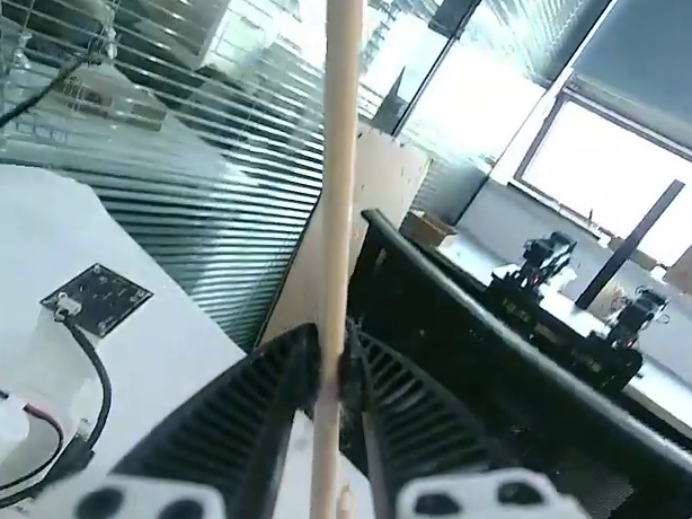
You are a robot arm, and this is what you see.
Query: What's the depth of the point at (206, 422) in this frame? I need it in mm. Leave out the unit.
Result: 95
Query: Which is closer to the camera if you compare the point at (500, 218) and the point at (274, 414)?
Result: point at (274, 414)
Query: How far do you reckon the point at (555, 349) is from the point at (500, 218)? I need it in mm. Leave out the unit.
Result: 749
